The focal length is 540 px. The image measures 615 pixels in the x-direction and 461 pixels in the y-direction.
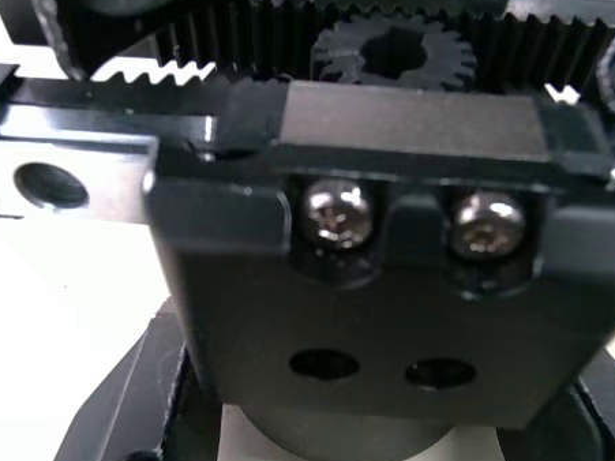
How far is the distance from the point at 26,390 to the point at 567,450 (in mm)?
86

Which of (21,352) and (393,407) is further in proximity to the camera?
(21,352)

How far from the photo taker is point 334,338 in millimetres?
51

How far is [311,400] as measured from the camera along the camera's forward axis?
0.059 metres

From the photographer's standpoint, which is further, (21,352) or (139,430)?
(21,352)

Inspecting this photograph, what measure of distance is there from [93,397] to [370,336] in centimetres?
3.6

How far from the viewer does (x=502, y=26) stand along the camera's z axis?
0.200ft

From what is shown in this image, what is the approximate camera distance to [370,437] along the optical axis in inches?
2.99

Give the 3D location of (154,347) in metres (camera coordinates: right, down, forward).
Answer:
(-0.020, 0.015, 0.069)

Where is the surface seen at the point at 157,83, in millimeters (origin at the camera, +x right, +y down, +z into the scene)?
(-15, -14, 53)

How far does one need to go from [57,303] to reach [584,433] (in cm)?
9.2

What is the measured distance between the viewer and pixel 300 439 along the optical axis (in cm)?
7.9

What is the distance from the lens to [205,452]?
0.229 ft

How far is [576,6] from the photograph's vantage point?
62mm

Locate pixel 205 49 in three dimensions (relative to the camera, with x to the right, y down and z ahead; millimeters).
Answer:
(-13, -22, 67)

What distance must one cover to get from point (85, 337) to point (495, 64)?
82mm

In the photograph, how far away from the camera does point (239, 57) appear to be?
6.8cm

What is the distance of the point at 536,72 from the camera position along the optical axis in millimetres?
64
